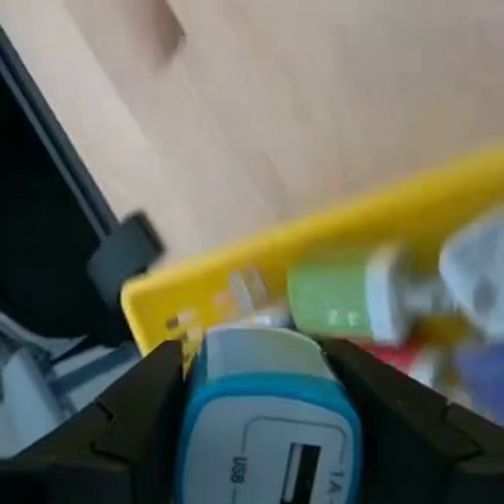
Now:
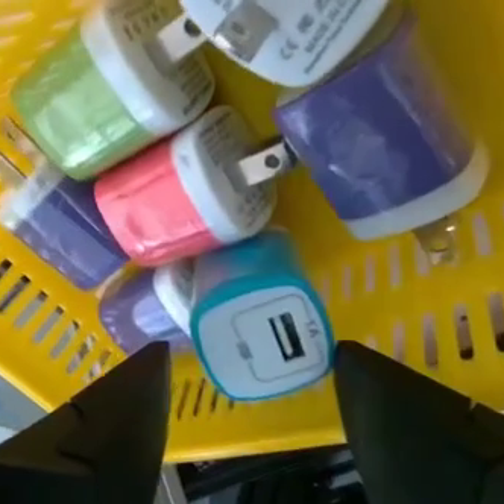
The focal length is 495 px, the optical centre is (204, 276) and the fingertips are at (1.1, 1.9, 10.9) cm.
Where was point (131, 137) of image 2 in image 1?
[362, 328]
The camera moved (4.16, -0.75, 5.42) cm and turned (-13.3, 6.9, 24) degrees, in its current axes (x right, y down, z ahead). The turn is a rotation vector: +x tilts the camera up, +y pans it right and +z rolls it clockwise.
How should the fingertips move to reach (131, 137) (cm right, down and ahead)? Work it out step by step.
In image 1: (362, 328)
Lens distortion: small
Without the rotation = (362, 328) rotated by (13.3, -6.9, -24) degrees = (286, 160)
Shift in x = 286 − 131 = 155 px
Pixels from centre = 286 − 204 = 82 px
Depth = (focal length × move right − pixels from centre × move ahead) / shift = (495 × 4.16 − 82 × 5.42) / 155 = (2059.2 − 444.44) / 155 = 1614.76 / 155 = 10.4 cm
Right of the camera = (x − centre x) × depth / focal length = (131 − 204) × 10.4 / 495 = -1.5 cm
Down from the camera = (y − centre y) × depth / focal length = (137 − 276) × 10.4 / 495 = -2.9 cm
From the fingertips = (right, down, depth) − fingertips = (-1.5, -2.9, 10.4) − (1.1, 1.9, 10.9) = (-2.6, -4.8, -0.5) cm
Is that point where the fingertips would close? no
